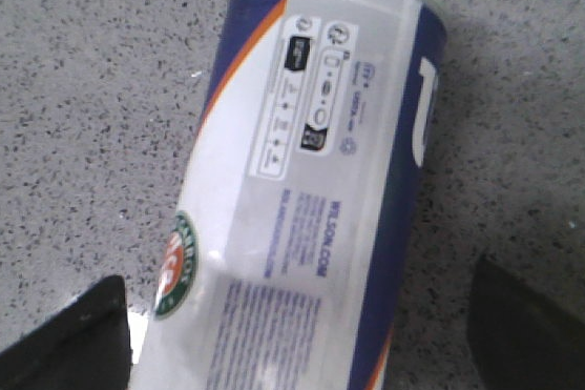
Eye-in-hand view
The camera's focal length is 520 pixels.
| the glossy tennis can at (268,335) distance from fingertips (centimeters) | 2.2 |
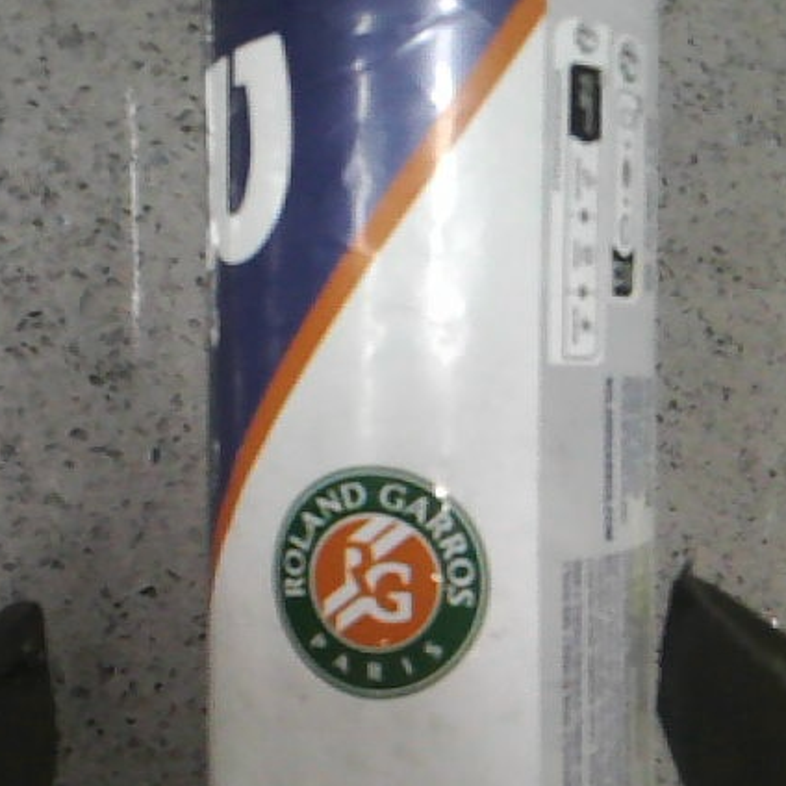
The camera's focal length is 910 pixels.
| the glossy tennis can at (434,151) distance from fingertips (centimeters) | 6.5 |
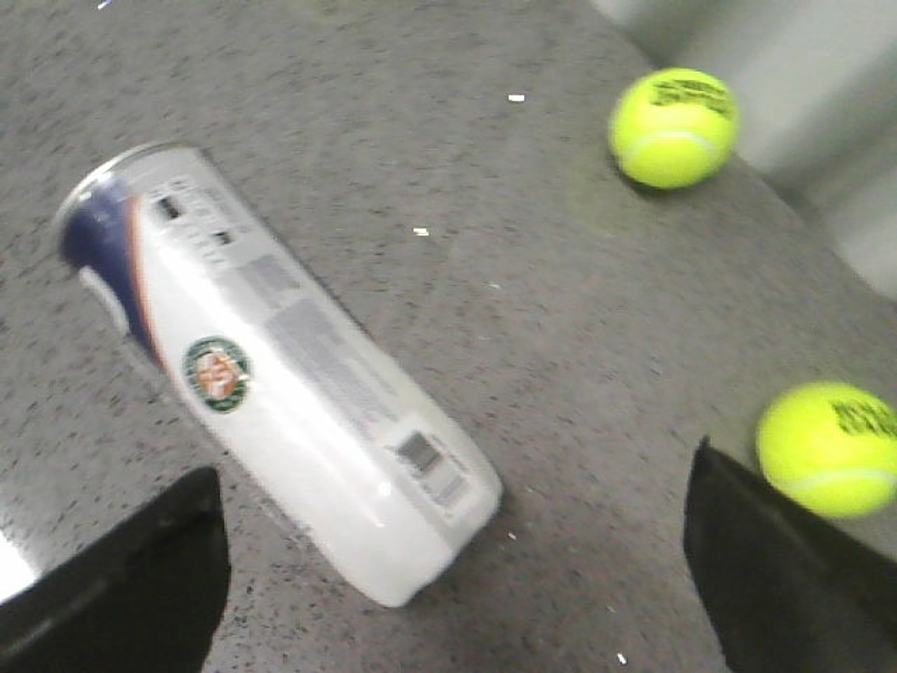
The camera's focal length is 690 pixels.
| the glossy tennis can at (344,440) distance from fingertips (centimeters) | 14.6 |
